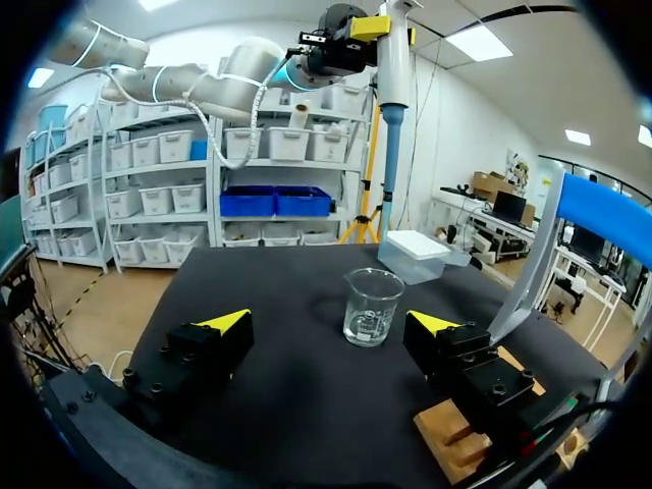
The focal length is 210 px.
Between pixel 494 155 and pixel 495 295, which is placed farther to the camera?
pixel 494 155

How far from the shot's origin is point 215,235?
154.4 cm

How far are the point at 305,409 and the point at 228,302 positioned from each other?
0.20 metres

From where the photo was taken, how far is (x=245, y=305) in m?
0.29

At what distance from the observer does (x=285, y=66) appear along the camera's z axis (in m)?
0.30

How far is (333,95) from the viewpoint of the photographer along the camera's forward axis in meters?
1.40

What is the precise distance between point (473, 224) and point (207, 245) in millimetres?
3334

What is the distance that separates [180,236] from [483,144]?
13.487 ft

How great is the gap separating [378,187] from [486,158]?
214.5 centimetres

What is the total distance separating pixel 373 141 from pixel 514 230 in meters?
1.36

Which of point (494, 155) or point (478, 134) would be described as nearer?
point (478, 134)

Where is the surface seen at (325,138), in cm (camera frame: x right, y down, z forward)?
(-3.6, -74.7, 147.9)

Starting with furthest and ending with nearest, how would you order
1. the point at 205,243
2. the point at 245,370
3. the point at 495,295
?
the point at 205,243 → the point at 495,295 → the point at 245,370

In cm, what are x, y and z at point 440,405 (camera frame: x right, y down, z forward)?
(10.6, 16.0, 13.8)

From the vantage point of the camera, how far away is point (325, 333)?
0.26 metres

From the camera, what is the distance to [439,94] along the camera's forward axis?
2.09 m

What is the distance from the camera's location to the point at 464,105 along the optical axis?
2.21m

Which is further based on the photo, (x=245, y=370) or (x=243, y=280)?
(x=243, y=280)

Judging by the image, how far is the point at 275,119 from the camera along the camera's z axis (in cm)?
168.3

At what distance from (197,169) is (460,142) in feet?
10.73

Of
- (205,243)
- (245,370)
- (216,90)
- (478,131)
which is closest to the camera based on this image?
(245,370)

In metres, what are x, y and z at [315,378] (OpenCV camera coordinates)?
(-0.016, 0.147, 0.191)

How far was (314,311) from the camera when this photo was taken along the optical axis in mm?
300
